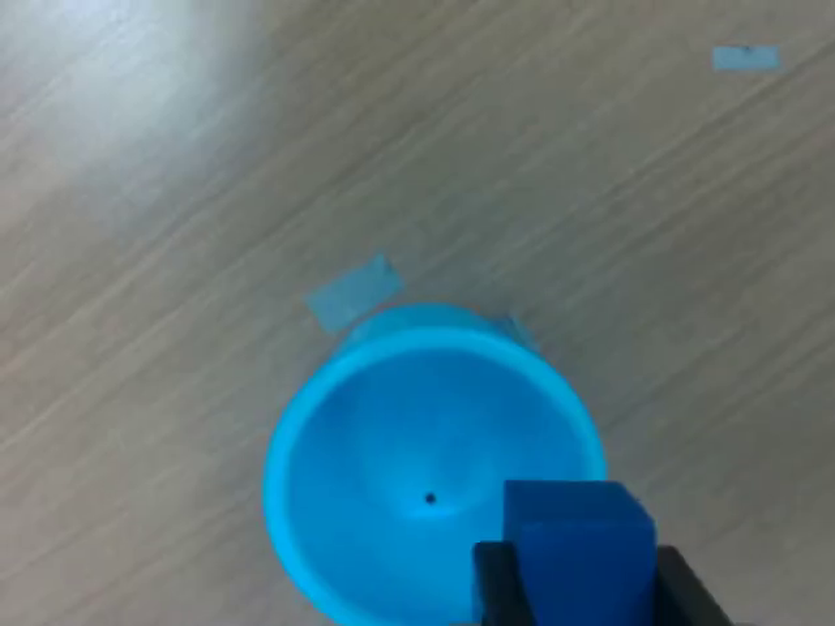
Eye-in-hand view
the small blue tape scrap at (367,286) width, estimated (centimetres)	1.6
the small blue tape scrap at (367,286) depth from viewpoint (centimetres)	29.4
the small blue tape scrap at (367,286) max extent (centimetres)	3.4
